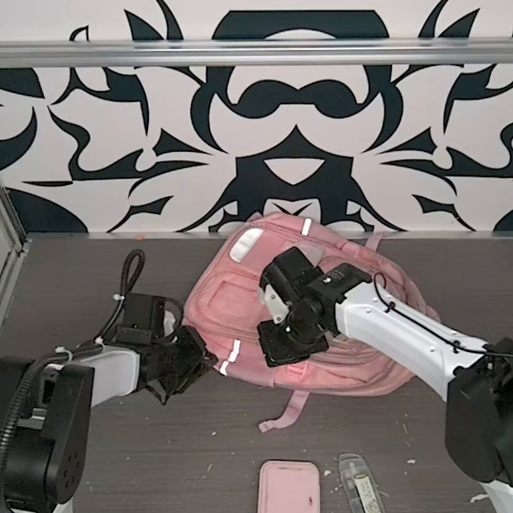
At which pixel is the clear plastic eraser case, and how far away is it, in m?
(359, 482), 0.884 m
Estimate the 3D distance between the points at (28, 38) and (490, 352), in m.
0.86
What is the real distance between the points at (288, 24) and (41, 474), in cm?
78.8
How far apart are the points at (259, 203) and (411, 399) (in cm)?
50.9
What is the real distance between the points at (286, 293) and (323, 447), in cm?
29.3
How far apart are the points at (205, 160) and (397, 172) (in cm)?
38.6
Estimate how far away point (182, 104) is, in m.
1.04
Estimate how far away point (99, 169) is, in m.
1.15
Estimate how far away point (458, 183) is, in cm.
121.4
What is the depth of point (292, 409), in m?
0.97
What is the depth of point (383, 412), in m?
0.98
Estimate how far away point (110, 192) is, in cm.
120.4
